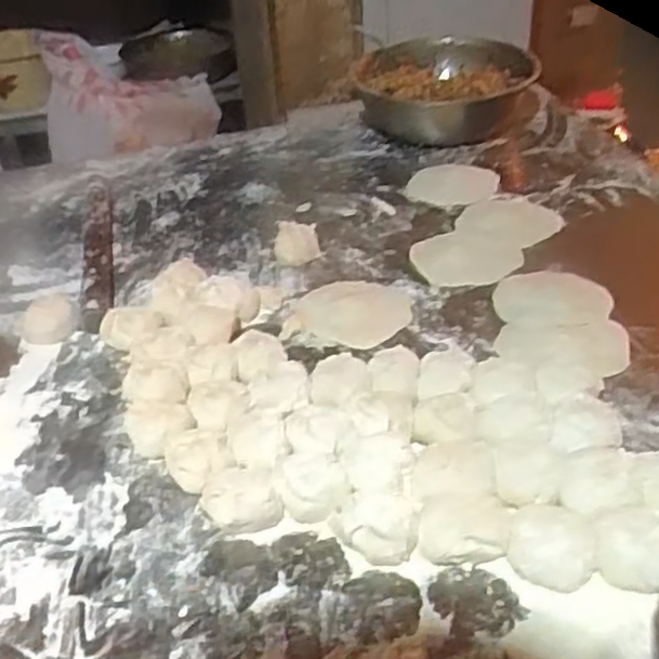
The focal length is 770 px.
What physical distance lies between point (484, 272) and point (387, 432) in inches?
10.09

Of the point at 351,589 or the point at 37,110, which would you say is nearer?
the point at 351,589

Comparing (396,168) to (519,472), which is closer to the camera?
(519,472)

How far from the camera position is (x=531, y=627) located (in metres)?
0.460

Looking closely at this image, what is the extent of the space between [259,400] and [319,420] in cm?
5.6

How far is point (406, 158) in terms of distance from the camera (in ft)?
3.170

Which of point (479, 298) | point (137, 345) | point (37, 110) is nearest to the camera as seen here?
point (137, 345)

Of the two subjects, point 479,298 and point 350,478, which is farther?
point 479,298

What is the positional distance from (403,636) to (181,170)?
702mm

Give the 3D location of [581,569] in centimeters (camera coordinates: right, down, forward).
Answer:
(15.3, 14.6, 47.1)

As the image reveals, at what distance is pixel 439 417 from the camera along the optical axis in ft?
1.873

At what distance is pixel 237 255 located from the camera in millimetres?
820

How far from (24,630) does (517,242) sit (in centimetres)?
56.1

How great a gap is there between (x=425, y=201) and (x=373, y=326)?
0.232 metres

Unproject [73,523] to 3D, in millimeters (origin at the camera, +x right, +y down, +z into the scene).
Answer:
(-183, 138, 544)

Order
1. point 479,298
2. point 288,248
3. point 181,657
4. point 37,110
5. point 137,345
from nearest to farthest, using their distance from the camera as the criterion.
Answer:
point 181,657
point 137,345
point 479,298
point 288,248
point 37,110

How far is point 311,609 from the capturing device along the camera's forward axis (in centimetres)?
47.9

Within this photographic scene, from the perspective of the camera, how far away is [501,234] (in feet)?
2.614

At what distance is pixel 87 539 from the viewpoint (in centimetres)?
53.3

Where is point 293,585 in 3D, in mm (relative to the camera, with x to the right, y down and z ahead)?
(-23, 165, 493)

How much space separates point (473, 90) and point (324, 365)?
503 millimetres

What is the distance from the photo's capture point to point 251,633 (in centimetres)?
46.8

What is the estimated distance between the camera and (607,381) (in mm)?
620
